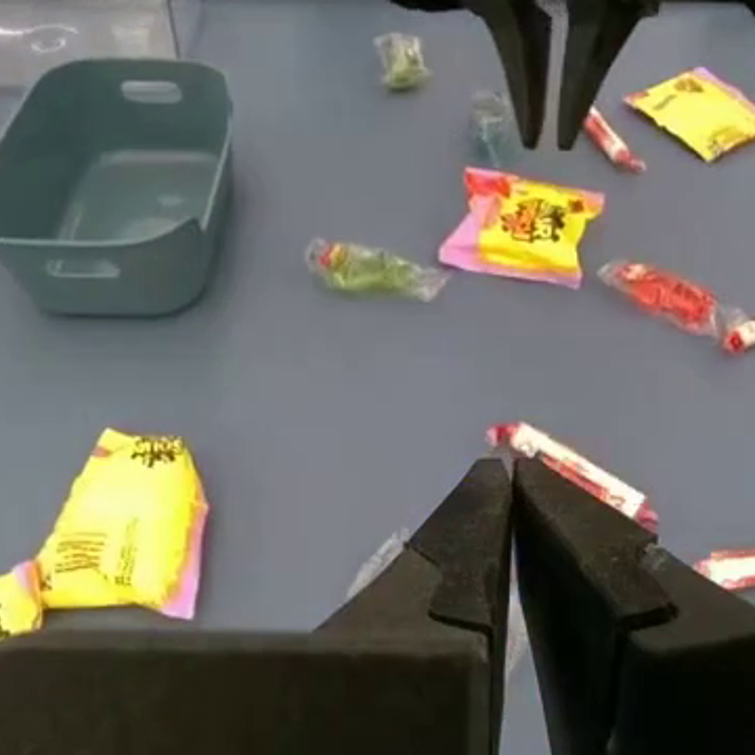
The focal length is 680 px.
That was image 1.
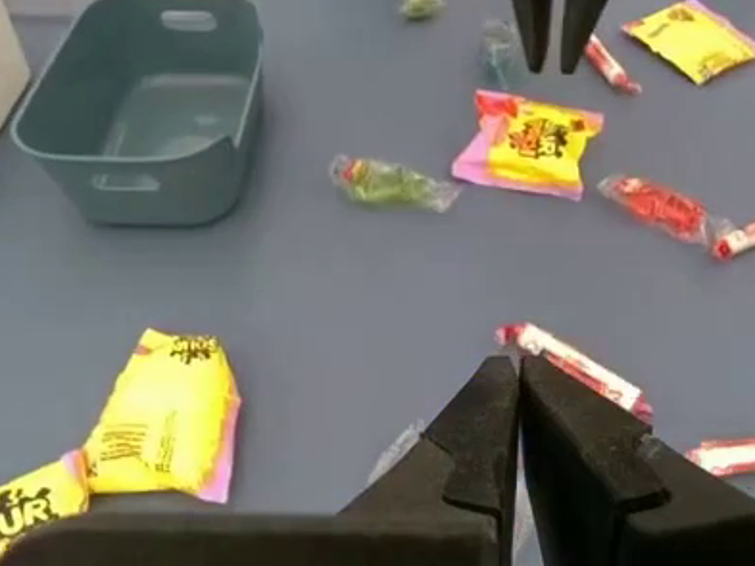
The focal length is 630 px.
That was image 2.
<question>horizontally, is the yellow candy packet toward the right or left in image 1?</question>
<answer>left</answer>
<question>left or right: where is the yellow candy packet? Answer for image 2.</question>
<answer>left</answer>
